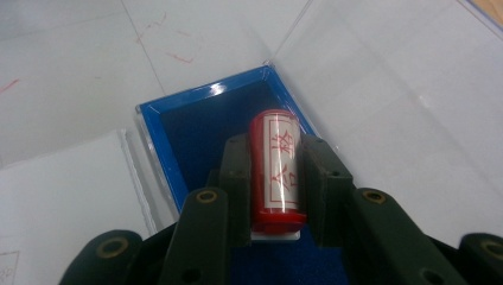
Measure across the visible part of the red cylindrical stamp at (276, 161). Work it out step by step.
Actual size ≈ 4.3 cm
Opposite edges: (275, 109), (279, 233)
Size in pixels = √((279 − 275)² + (233 − 109)²) = 124 px
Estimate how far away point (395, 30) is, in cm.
21.7
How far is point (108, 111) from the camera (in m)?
0.15
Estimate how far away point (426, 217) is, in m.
0.15
